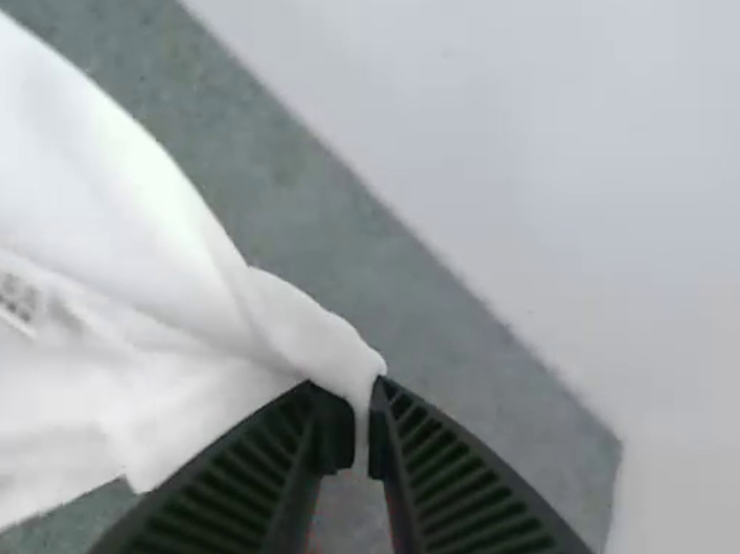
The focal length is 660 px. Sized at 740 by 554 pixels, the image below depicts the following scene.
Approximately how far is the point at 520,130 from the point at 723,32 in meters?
0.131

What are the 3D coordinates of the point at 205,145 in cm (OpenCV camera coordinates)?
(-10.7, -8.6, 43.5)

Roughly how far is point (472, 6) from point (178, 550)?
0.377 metres

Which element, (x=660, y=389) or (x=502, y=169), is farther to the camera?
(x=660, y=389)

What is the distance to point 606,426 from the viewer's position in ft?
2.040

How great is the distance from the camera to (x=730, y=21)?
1.128 ft

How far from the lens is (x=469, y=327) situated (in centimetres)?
54.4

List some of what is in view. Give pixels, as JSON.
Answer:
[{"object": "white shirt", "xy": [70, 298]}, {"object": "small label", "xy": [9, 292]}]

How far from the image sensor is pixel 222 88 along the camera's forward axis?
17.93 inches

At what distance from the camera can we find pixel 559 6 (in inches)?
14.72

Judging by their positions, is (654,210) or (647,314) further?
(647,314)

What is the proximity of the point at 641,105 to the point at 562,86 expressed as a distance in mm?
49

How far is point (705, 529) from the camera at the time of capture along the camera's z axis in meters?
0.534

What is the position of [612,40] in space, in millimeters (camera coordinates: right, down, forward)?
(139, -136, 374)

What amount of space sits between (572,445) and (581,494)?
0.043 m

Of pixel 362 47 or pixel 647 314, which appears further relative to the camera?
pixel 647 314

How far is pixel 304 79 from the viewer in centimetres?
47.6

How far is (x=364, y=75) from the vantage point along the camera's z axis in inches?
17.89
